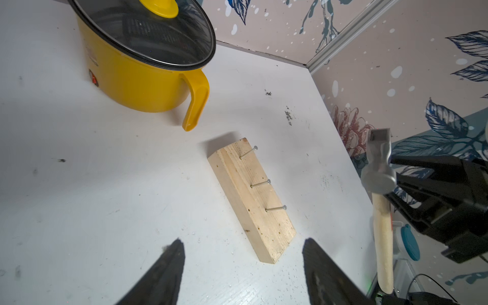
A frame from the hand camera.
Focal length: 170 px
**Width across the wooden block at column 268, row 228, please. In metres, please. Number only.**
0.085

